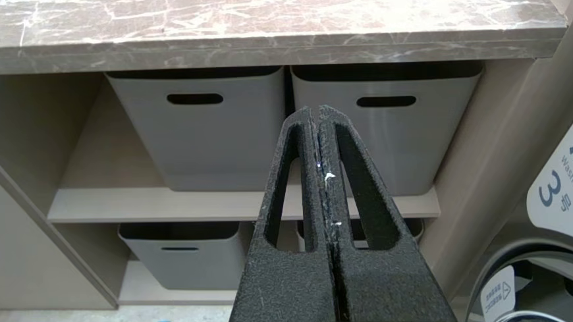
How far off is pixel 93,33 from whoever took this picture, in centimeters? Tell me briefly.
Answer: Seen from the camera, pixel 93,33 lies at a depth of 42.4 cm.
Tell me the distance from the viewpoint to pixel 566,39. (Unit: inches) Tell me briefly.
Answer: From the viewpoint of this photo, pixel 566,39 is 16.5 in away.
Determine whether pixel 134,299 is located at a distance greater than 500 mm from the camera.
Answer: yes
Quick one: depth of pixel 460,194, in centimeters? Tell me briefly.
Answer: The z-distance from the camera to pixel 460,194 is 67.4 cm.
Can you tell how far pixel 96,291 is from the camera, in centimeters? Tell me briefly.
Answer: From where the picture was taken, pixel 96,291 is about 102.2 cm away.
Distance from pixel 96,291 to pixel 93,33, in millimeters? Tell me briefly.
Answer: A straight line from pixel 93,33 to pixel 96,291 would be 784 mm long.
